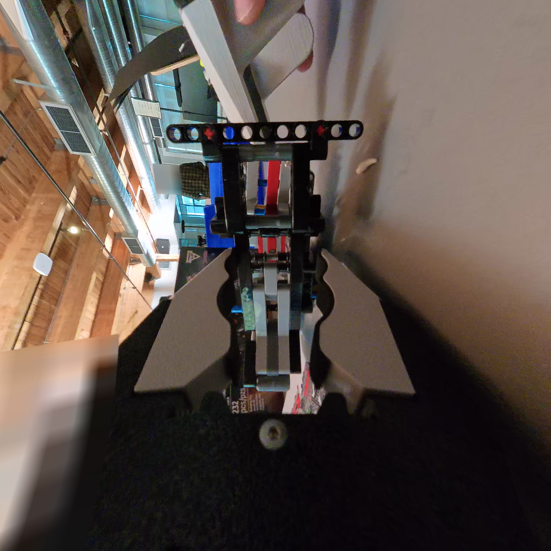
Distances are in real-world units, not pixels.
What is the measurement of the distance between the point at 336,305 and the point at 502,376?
0.162ft

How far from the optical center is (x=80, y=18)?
3.754 meters

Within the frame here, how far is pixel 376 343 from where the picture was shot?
0.076 m

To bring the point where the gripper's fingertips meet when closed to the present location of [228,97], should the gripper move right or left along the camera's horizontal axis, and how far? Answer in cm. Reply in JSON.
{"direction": "left", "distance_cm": 2.4}

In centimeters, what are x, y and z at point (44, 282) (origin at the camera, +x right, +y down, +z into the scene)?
(-356.1, 11.3, 357.0)

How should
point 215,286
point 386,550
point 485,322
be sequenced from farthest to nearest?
point 215,286 > point 485,322 > point 386,550

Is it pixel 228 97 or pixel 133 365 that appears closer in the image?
pixel 133 365

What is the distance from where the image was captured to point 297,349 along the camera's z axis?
166 mm

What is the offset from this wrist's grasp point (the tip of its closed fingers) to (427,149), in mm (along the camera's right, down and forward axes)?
(55, -32, -68)

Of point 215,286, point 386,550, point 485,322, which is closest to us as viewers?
point 386,550

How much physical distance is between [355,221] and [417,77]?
6.2cm

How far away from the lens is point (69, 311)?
3.859 m

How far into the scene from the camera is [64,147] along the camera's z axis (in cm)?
382.5

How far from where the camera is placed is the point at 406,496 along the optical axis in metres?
0.042

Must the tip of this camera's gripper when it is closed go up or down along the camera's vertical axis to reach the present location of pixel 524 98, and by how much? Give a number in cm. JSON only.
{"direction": "up", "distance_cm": 2.9}

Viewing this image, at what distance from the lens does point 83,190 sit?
4551 millimetres

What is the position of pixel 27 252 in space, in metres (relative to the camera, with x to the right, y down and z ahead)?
(-3.183, -0.292, 2.963)

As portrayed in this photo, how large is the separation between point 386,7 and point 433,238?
111mm

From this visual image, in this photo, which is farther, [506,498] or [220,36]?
[220,36]

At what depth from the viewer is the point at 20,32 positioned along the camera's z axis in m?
2.301

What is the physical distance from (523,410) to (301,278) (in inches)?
3.91

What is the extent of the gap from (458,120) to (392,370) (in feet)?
0.265

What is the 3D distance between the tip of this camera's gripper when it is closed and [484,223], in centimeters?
10.5

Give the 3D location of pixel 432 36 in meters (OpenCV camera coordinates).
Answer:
(0.056, -0.085, 0.082)

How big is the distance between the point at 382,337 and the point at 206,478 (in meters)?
0.062

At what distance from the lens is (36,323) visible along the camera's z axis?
341.1 cm
